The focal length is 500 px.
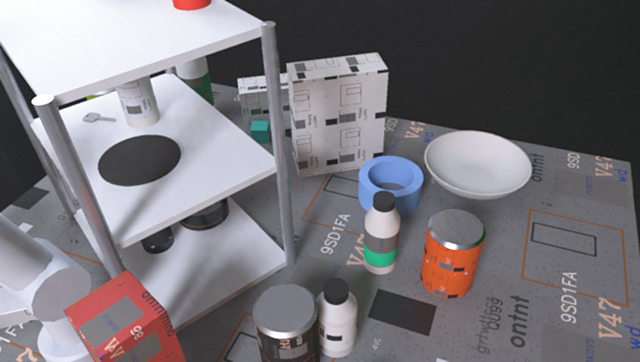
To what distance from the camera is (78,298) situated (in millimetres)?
580

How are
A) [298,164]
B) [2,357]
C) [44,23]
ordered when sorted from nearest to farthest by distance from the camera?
1. [44,23]
2. [2,357]
3. [298,164]

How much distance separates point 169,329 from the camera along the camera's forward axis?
481 mm

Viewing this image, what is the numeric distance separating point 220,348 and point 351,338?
6.79 inches

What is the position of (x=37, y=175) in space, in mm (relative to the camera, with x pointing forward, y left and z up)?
(2033, 1140, 23)

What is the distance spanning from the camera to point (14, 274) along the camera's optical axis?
0.518m

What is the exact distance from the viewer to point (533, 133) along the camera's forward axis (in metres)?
2.431

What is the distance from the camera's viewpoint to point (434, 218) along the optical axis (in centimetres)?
66.9

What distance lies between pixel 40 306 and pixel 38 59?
26.1 cm

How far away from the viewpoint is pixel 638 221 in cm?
196.7

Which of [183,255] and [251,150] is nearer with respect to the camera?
[251,150]

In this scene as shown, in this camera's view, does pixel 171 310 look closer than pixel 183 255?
Yes

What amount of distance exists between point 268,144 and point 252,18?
472 mm

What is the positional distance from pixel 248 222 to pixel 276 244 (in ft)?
0.225

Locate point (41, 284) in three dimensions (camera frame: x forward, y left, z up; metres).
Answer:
(0.533, 0.294, -0.110)

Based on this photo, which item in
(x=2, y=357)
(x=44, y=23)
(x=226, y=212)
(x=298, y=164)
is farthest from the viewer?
(x=298, y=164)

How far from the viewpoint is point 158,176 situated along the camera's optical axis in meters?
0.616

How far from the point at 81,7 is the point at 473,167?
2.196 feet

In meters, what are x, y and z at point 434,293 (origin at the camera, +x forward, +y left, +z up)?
(0.701, -0.159, -0.157)

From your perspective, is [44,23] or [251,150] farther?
[251,150]

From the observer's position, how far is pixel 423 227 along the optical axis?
31.84 inches

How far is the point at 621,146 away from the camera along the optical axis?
2.331 metres

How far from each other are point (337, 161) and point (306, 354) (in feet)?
1.326
